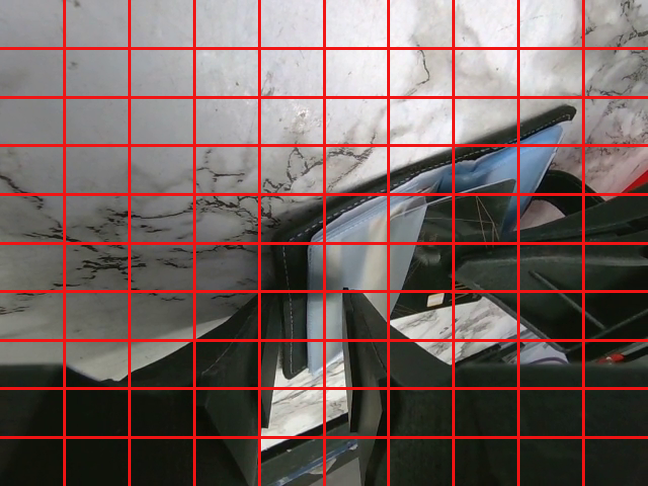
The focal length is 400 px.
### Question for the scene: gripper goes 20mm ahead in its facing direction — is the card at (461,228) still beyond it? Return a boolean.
true

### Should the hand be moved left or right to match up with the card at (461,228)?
right

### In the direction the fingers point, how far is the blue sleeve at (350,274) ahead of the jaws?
about 9mm

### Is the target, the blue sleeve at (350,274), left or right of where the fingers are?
right

